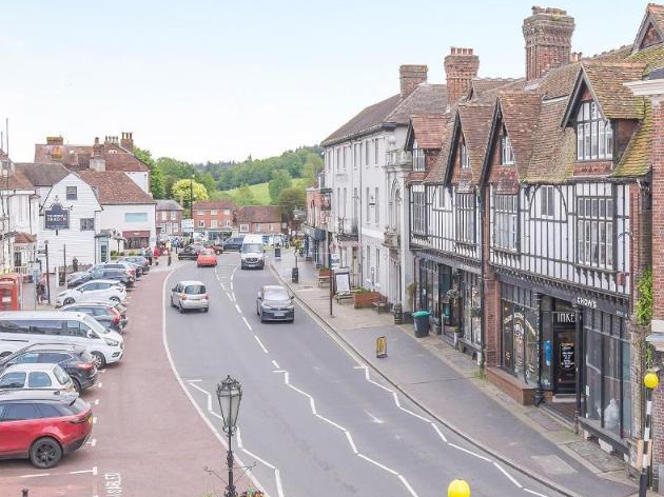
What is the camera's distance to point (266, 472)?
73.1 ft

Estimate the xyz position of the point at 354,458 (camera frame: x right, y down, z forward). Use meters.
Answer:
(0.62, 5.52, 23.17)

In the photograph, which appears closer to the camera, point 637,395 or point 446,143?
point 637,395

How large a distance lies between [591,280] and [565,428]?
476 cm

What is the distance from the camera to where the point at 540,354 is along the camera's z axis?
28.0m

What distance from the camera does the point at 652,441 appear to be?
20419 millimetres

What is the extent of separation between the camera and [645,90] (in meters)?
19.8

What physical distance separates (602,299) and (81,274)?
41.8 metres

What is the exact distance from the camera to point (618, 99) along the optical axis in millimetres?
22183

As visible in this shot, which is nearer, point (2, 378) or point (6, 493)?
point (6, 493)

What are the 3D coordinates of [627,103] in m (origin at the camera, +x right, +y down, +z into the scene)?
(7.77, -3.81, 22.16)

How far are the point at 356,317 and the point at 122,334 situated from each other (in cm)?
1134

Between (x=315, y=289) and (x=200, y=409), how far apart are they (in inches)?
1095

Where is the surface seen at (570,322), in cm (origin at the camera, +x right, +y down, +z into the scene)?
(772, 241, 2764)

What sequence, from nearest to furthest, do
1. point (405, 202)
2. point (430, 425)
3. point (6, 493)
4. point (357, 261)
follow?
point (6, 493) < point (430, 425) < point (405, 202) < point (357, 261)

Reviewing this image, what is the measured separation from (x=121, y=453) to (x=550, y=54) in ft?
74.6

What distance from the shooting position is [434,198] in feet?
123

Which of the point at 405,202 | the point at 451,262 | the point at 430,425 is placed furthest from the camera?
the point at 405,202

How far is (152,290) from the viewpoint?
194ft

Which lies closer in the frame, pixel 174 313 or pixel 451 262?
pixel 451 262

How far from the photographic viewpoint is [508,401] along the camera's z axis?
28.1 m

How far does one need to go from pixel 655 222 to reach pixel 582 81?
4.93 meters

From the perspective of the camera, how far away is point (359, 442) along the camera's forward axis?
24.5m
